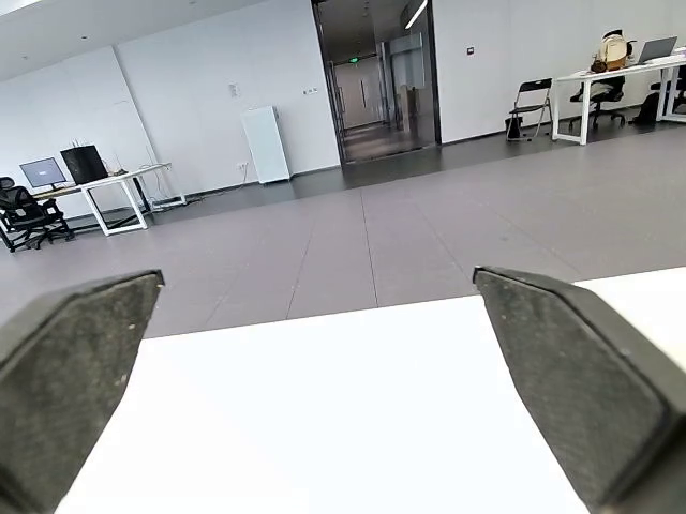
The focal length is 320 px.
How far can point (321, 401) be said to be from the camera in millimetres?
271

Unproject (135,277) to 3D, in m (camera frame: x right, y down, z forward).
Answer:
(-0.053, 0.003, 0.085)

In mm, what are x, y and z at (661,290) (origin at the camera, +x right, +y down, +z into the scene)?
(313, 22, 311)

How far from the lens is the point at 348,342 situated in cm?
33.4

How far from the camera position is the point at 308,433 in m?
0.246

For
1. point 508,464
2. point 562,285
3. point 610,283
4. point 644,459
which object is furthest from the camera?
point 610,283

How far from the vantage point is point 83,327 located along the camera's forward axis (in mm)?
66

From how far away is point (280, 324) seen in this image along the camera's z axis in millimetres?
388

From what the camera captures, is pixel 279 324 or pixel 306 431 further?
pixel 279 324

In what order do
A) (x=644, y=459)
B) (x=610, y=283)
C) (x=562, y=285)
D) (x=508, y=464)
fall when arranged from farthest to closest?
(x=610, y=283) > (x=508, y=464) > (x=562, y=285) > (x=644, y=459)

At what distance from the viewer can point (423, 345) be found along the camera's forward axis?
12.06 inches

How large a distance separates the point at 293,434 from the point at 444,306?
0.205 metres

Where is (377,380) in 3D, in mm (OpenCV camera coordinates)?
(34, 97, 279)

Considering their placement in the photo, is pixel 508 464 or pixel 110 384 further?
pixel 508 464

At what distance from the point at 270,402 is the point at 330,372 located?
58 mm

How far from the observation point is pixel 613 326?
0.056m

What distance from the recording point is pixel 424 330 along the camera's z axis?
326 millimetres

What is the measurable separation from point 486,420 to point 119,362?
0.231 meters

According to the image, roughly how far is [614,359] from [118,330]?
3.93 inches

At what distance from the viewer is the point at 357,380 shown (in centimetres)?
28.3

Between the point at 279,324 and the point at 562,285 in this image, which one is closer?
the point at 562,285

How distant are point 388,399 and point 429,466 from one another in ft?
0.195

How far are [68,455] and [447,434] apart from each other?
0.220 m
